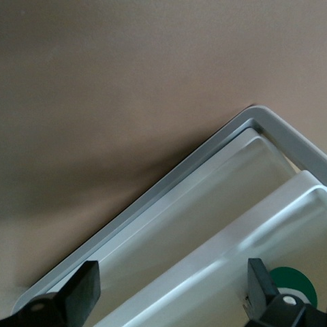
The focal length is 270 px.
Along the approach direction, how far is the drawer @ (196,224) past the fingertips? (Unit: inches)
~1.5 in
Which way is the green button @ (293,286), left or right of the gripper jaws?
Right
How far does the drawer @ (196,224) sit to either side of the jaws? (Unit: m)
Right: 0.014 m
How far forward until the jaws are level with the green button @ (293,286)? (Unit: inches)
~0.8 in
